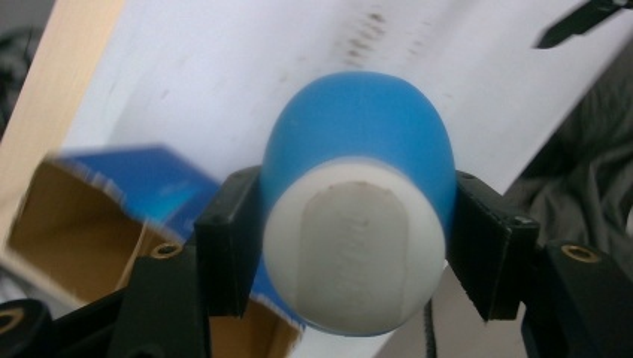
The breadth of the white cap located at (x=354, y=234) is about 0.04 meters.
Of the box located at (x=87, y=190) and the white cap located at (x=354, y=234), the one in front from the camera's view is the white cap.
